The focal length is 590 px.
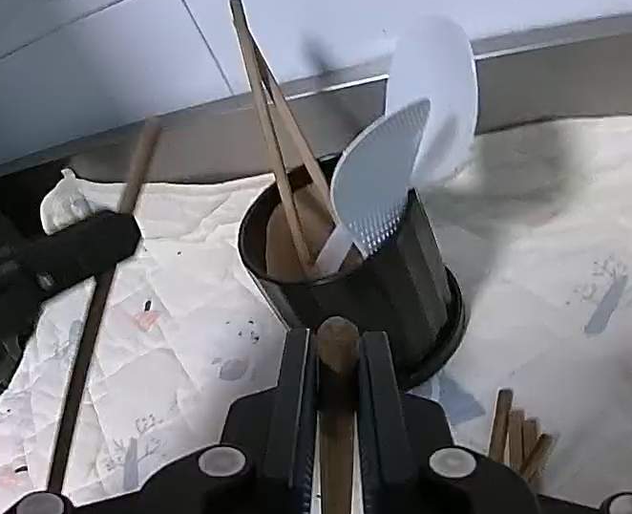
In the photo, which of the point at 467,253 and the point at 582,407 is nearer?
the point at 582,407

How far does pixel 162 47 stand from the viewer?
1.424 ft

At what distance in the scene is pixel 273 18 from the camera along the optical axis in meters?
0.398

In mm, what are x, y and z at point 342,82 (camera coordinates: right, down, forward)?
(18, -123, 402)

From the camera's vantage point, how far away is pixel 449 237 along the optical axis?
1.367 feet

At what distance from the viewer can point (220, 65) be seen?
1.439 feet

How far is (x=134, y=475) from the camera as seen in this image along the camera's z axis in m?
0.375

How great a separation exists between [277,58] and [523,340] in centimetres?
26.8

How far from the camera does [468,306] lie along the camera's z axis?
37.2 centimetres

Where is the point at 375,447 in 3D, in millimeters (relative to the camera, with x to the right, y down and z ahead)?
(9, 31, 90)

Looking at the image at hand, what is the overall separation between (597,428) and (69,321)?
0.452 meters

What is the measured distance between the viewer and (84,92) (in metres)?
0.485

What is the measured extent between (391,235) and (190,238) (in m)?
0.285

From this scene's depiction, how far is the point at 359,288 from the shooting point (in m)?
0.290

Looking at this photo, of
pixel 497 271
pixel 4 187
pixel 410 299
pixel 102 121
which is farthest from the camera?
pixel 4 187

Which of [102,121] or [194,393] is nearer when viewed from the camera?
[194,393]

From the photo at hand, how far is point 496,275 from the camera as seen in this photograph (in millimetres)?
378

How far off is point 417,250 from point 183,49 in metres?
0.259

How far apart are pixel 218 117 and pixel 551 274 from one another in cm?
27.2

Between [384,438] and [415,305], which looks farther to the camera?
[415,305]

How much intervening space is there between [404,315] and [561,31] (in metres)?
0.217

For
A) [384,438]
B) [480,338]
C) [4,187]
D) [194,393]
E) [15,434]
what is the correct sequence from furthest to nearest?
[4,187], [15,434], [194,393], [480,338], [384,438]

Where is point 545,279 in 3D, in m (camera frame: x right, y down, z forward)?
(0.148, 0.017, 0.360)
